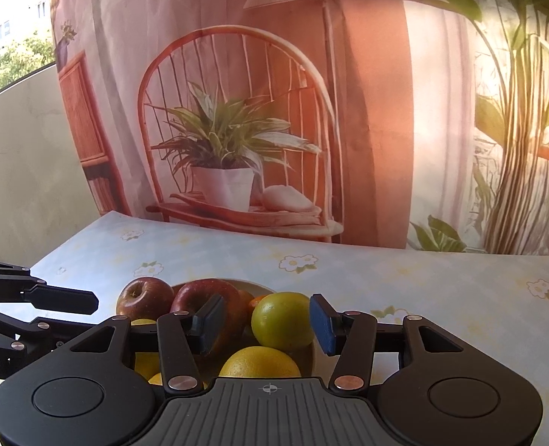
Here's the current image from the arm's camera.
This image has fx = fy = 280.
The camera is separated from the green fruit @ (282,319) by 17.7 cm.
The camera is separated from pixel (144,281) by 23.1 cm.
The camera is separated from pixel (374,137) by 37.2 cm.
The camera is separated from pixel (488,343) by 17.8 cm.
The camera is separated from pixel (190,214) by 59.6 cm.
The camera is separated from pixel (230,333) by 19.7 cm.
